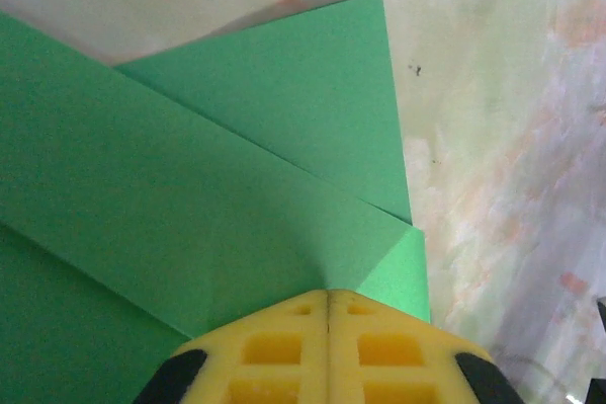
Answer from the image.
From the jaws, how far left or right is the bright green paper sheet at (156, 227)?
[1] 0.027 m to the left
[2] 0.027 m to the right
[1] 0.027 m to the left
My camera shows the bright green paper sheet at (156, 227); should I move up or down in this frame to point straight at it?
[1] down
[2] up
[2] up
